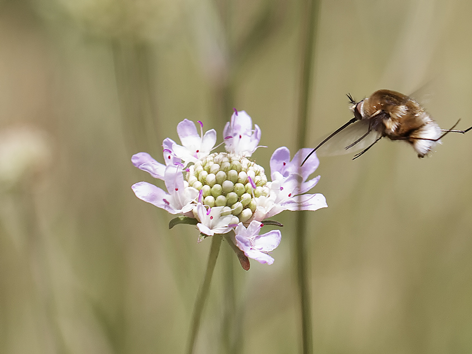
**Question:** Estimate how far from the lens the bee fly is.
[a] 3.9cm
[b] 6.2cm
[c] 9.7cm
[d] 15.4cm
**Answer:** c

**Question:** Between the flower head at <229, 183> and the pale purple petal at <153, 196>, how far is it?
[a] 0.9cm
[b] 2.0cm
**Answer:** a

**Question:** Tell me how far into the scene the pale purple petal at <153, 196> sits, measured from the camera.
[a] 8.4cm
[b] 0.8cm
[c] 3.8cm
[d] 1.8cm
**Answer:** a

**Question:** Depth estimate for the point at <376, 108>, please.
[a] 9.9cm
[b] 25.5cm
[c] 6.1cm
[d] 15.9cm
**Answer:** a

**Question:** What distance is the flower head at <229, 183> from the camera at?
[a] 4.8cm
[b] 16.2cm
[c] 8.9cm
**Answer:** c

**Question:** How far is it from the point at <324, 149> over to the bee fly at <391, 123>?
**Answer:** 1.3cm

